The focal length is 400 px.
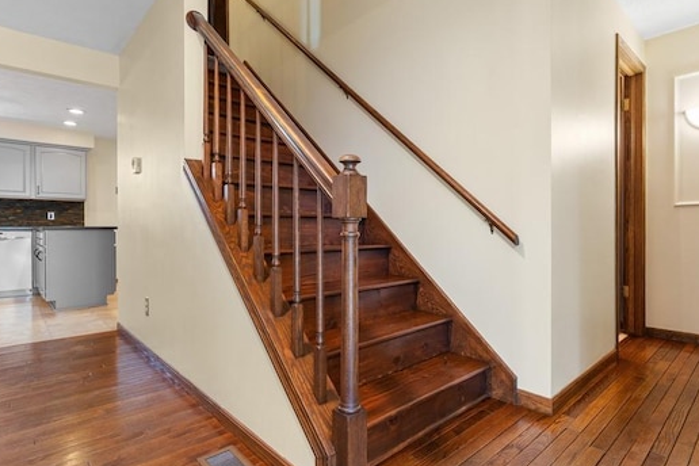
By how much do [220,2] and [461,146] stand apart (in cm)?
360

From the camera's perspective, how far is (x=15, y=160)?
5686mm

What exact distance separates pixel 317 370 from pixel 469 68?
171 cm

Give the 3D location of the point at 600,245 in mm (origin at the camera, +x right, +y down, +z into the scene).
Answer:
(1570, 80, 2430)

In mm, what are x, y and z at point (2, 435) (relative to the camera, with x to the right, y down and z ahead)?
(-1508, 881, 1845)

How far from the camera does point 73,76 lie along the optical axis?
3304 mm

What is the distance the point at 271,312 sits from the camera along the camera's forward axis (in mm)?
1641

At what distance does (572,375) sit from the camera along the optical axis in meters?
2.09

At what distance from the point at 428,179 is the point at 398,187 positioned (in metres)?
0.24

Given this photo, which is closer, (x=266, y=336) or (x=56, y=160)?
(x=266, y=336)

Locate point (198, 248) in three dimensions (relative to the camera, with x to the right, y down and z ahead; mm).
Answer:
(-770, 79, 2107)

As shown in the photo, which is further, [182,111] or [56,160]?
[56,160]

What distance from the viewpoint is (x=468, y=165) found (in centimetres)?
213

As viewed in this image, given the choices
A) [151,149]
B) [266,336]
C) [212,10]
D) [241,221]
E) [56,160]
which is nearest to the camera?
[266,336]

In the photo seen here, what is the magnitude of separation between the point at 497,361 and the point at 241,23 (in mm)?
3883

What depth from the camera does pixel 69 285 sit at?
15.4ft

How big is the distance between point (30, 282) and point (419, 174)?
5.87 metres

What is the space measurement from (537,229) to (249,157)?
1.84 m

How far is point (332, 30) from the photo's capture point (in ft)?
9.75

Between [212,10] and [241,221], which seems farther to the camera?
[212,10]

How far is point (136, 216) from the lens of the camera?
3016mm

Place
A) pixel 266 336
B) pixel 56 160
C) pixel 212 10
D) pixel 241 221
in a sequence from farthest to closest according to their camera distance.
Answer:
pixel 56 160 → pixel 212 10 → pixel 241 221 → pixel 266 336

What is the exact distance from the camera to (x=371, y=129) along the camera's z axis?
267cm
